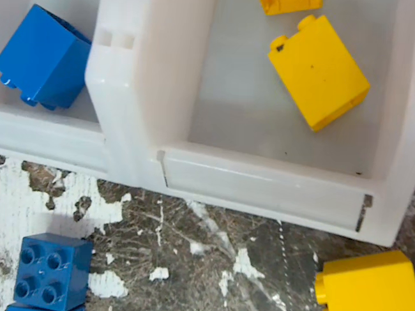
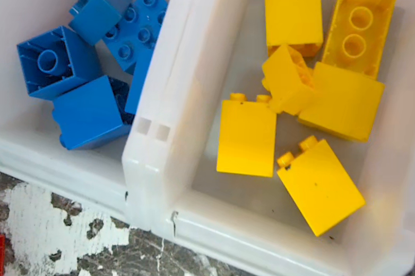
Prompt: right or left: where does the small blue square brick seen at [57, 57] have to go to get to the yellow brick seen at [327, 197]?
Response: right

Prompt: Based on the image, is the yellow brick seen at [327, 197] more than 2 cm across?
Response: yes

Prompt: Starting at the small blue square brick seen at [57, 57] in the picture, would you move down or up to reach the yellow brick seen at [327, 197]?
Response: down

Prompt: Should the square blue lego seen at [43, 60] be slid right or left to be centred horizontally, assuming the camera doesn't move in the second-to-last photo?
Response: right

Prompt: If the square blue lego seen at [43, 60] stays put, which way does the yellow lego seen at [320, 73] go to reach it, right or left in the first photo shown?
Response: left

